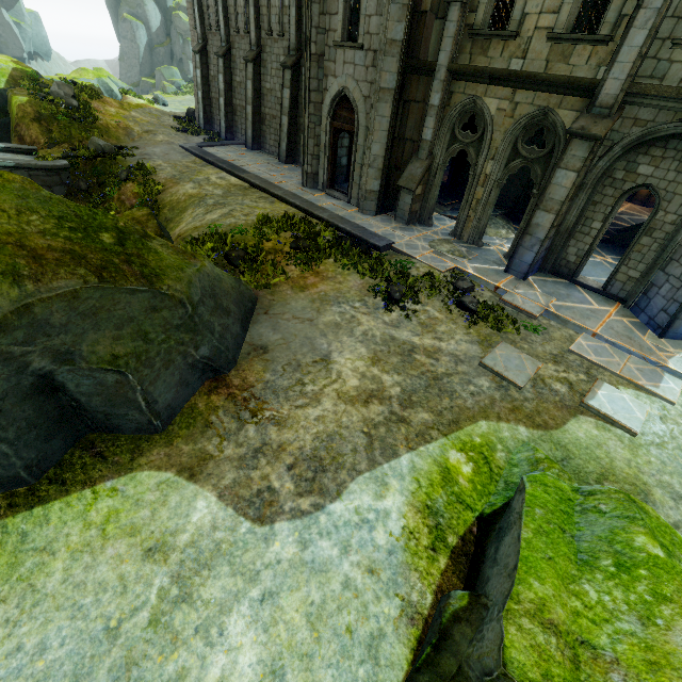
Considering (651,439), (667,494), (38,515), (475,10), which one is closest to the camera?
(38,515)

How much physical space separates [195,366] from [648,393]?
954cm

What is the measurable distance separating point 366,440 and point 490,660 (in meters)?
3.25

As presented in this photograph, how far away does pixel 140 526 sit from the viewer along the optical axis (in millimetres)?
4727

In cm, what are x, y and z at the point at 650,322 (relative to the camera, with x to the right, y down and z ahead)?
(820, -49, 903)

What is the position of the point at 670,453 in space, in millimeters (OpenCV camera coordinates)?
(6060, 2066, 6266)

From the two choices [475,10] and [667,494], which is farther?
[475,10]

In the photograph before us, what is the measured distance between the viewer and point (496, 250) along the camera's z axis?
477 inches

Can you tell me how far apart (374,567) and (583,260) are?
1049cm

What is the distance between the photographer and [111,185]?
15320 mm

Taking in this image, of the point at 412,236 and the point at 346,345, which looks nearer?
the point at 346,345

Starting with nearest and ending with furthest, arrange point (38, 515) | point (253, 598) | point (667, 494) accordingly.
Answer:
point (253, 598)
point (38, 515)
point (667, 494)

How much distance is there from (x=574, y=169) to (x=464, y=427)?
7.50 meters

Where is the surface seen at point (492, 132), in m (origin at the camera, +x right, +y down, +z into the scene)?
(4.67, -6.41, 10.48)

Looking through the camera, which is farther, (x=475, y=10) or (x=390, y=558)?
(x=475, y=10)

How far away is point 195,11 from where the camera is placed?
20.6m

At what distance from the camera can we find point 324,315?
351 inches

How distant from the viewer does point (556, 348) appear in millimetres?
8367

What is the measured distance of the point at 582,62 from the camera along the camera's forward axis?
27.8 ft

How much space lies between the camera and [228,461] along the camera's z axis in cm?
558

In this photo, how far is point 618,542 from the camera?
403 cm

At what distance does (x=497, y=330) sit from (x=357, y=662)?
7.27 meters

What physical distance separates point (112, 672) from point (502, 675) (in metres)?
3.99
